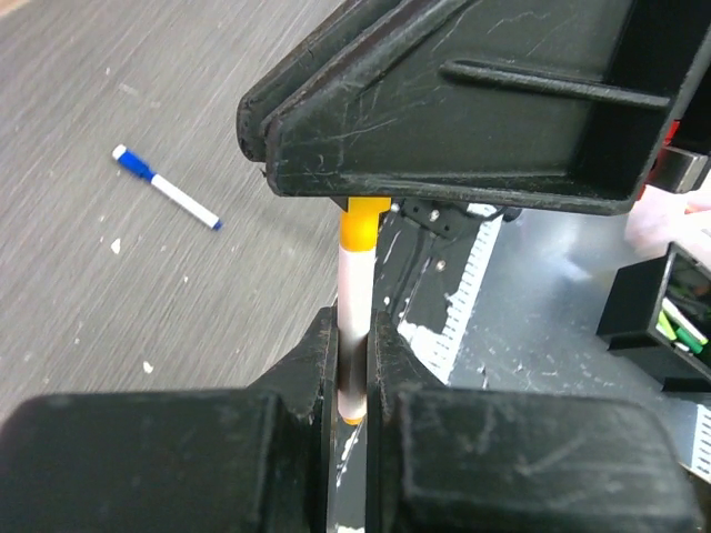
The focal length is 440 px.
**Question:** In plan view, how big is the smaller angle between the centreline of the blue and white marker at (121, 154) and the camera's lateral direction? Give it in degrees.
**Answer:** 33

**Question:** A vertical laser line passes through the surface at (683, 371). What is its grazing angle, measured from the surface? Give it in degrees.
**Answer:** 2

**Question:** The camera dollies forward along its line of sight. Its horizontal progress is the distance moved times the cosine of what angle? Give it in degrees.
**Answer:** 66

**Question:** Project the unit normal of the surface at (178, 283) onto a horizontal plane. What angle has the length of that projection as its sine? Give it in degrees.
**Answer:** 0

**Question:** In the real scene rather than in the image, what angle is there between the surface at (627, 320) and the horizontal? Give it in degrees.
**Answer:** 84

